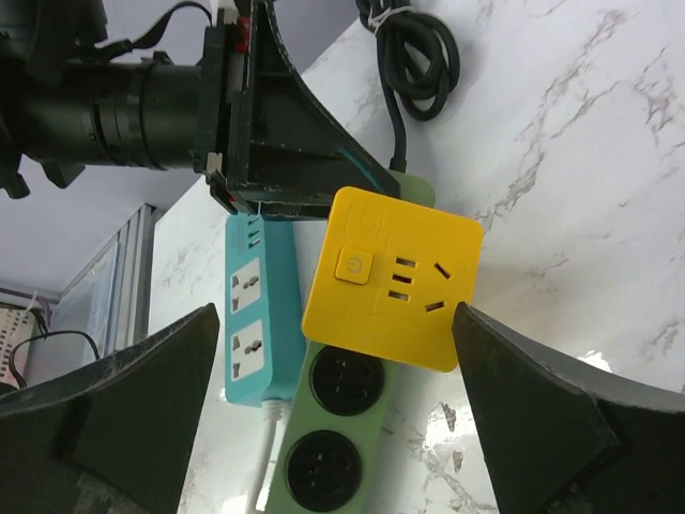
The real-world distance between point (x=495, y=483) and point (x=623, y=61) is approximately 8in.
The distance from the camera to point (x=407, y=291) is 6in.
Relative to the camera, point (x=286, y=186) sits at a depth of 8in.
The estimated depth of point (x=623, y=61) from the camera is 8in.
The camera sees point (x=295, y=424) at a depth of 8in.
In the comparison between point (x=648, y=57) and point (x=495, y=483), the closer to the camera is point (x=495, y=483).
